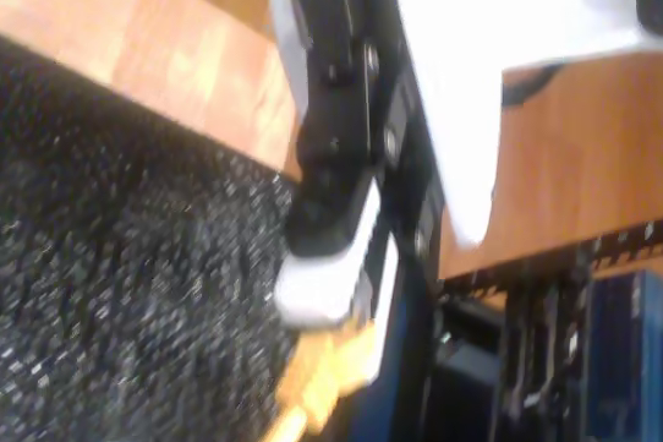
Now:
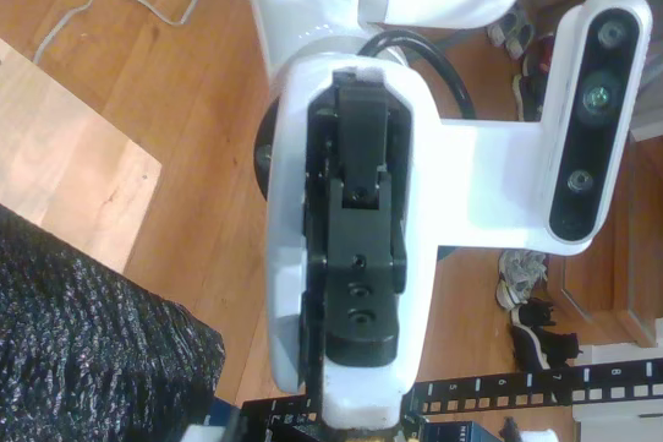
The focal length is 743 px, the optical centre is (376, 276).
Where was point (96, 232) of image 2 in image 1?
[252, 136]
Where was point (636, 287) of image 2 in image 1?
out of view
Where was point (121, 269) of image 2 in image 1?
[281, 169]
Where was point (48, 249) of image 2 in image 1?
[203, 149]
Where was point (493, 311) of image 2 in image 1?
out of view
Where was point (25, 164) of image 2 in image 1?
[177, 79]
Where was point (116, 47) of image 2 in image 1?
out of view
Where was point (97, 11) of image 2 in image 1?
out of view
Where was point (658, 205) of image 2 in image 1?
out of view
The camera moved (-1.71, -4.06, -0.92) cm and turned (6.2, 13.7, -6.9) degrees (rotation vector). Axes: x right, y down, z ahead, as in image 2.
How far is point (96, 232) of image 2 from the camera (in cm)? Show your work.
Match in image 1: (252, 136)
Lens distortion: small
With the camera's turn undone = (252, 136) rotated by (-6.2, -13.7, 6.9) degrees = (76, 186)
Shift in y = 186 - 232 = -46 px
Pixels from centre = 186 - 276 = -90 px
Depth = (focal length * move down - pixels from centre * move ahead) / shift = (743 * (-4.06) - (-90) * (-0.92)) / (-46) = (-3016.58 - 82.8) / (-46) = -3099.38 / (-46) = 67.4 cm
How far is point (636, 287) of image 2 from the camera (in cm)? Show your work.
Match in image 1: out of view, so can't triangulate
Estimated depth: about 343.6 cm
